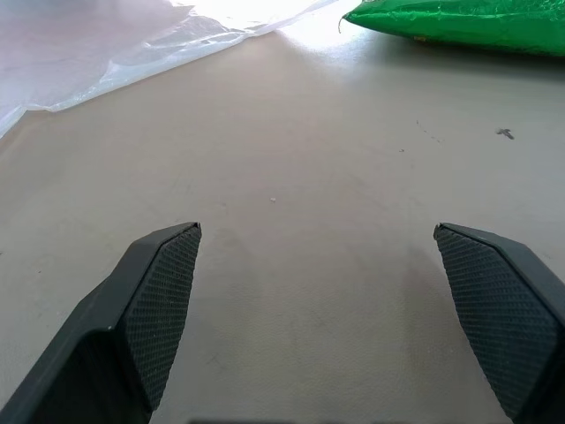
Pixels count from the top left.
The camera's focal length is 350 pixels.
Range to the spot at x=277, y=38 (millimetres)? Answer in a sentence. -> The distance from the camera to the spot at x=277, y=38 is 246 mm.
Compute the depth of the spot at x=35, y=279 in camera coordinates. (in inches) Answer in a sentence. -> The spot at x=35, y=279 lies at roughly 4.5 in from the camera.
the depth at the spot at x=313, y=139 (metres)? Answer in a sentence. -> The camera sees the spot at x=313, y=139 at a depth of 0.160 m.
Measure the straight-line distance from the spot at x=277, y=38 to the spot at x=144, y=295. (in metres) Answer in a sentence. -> The spot at x=277, y=38 and the spot at x=144, y=295 sit about 0.230 m from each other.
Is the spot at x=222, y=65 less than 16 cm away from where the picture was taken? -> No.
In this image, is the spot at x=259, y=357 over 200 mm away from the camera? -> No.
